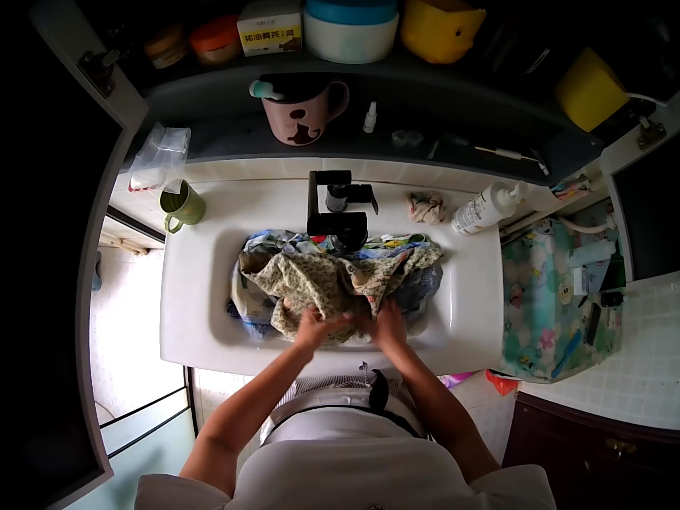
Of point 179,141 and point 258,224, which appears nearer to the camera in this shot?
point 179,141

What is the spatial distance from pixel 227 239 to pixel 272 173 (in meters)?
0.195

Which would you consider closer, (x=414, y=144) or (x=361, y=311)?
(x=414, y=144)

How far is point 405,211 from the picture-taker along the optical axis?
2.016 feet

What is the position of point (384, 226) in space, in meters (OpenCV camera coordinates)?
(0.107, -0.069, 0.625)

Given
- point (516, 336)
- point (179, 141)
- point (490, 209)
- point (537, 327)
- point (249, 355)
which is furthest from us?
point (516, 336)

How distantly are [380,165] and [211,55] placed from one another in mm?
427

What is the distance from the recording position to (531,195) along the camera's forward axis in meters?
0.498

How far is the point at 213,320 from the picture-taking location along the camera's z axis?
21.83 inches

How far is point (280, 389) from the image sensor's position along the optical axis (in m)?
0.388

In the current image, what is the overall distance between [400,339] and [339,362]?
0.143m

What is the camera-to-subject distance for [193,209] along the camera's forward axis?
1.802 feet

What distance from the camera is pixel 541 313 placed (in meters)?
0.659

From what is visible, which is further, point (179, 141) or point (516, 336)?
point (516, 336)

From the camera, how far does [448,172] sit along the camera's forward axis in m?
0.550

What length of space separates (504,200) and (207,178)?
2.166ft

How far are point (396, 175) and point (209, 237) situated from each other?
18.79 inches

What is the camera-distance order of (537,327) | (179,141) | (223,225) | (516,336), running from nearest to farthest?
(179,141) < (223,225) < (537,327) < (516,336)

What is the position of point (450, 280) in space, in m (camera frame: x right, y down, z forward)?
(0.275, 0.064, 0.611)

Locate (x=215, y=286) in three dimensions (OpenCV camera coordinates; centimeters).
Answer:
(-29.9, 7.6, 57.3)

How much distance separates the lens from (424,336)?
617mm

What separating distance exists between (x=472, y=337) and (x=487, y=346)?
6.4 cm

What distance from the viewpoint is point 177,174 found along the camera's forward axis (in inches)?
20.44
